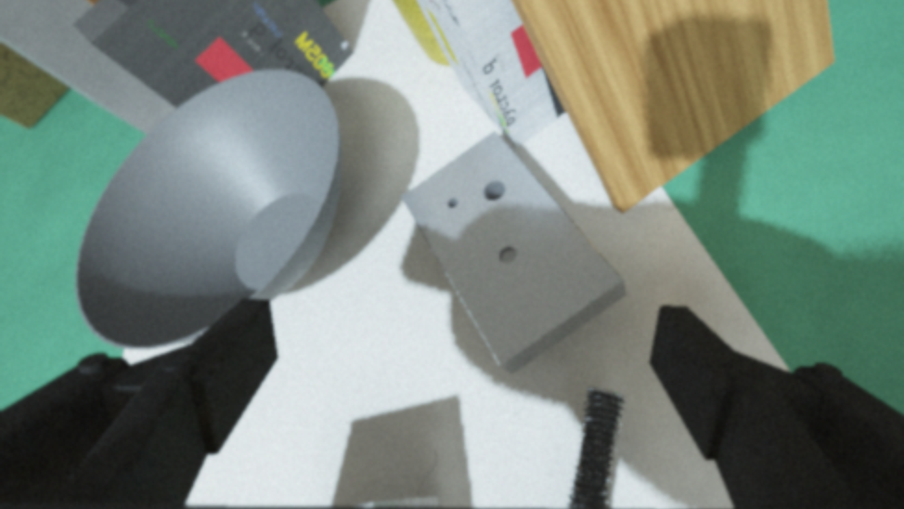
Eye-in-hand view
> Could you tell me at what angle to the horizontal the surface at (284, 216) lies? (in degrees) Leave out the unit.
0
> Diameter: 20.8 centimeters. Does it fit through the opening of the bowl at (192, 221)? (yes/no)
no
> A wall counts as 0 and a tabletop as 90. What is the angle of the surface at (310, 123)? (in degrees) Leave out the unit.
38
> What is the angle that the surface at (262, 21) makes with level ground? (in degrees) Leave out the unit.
90
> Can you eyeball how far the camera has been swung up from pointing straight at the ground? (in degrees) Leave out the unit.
33
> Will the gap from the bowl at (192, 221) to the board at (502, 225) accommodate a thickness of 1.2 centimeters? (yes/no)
yes
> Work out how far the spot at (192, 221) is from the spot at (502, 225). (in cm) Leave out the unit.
15.8
